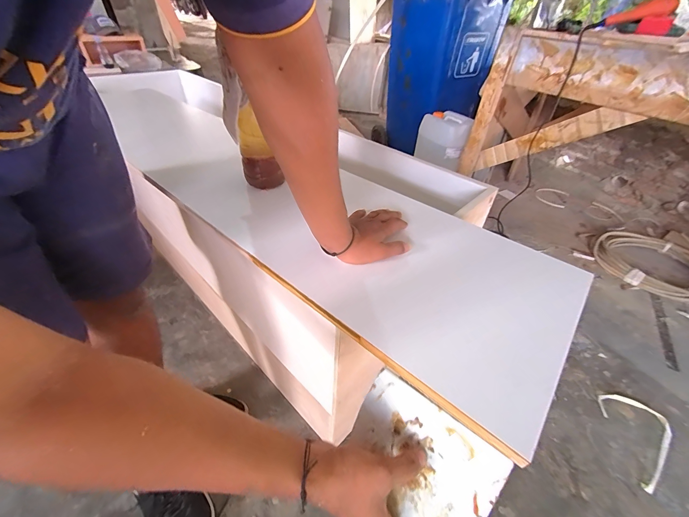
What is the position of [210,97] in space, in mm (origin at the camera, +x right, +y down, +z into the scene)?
(-661, -792, 1470)

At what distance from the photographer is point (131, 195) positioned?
51.3 centimetres

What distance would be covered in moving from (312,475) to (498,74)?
1592mm

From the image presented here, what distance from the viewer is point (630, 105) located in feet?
3.43

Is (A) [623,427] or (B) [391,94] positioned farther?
(B) [391,94]

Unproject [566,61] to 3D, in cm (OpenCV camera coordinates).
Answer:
(83.5, -74.0, 112.1)

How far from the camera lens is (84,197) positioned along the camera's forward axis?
0.44m

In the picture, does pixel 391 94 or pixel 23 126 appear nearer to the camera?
pixel 23 126

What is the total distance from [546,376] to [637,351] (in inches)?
45.39

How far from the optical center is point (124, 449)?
0.20 metres

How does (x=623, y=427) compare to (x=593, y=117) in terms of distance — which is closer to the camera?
(x=623, y=427)

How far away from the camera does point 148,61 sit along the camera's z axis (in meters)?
2.20

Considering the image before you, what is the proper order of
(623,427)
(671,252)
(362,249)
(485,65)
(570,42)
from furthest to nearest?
(485,65) > (671,252) > (570,42) > (623,427) > (362,249)

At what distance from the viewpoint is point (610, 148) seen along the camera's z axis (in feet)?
5.79

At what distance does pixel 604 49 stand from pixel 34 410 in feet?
5.32

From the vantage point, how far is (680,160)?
156.5cm

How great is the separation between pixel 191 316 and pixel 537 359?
1055 millimetres

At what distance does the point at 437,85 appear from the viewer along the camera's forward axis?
1.71 meters

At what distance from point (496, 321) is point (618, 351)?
107.4cm

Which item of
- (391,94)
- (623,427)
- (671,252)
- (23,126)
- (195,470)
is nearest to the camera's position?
(195,470)

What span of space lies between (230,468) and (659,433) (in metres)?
1.20

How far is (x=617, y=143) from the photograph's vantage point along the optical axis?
173.6cm

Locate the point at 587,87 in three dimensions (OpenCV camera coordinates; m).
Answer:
(0.905, -0.637, 1.112)
